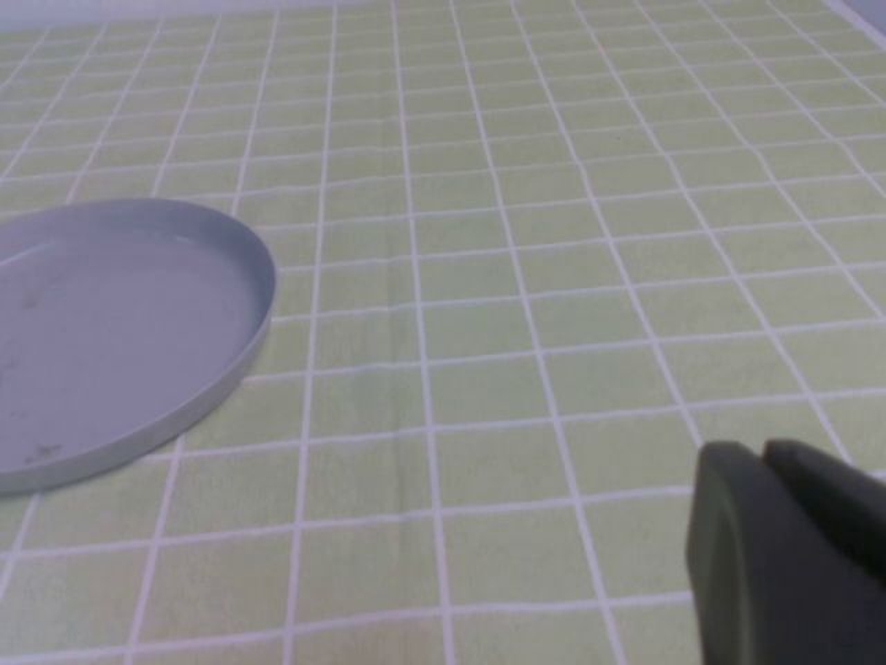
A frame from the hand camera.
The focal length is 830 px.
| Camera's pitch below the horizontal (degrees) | 40 deg |
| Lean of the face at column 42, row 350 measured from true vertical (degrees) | 90 deg |
